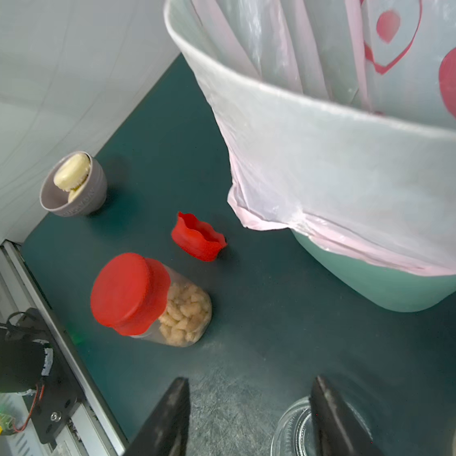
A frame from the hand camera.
Question: you're the gripper. is the bag located at (424, 200) less than 7 in from your fingertips? Write 1 for yes and 0 for no.
Answer: 1

Question: Which way is the red-lidded jar, left or right of the gripper jaws? Use a full sentence.
Answer: To line up with the red-lidded jar, the gripper must shift left.

Question: How far does the hand need to go straight ahead to be even with the red-lidded jar? Use a full sentence.
Answer: Only counting the approach direction, the red-lidded jar is forward of the fingertip plane by 5.3 in.

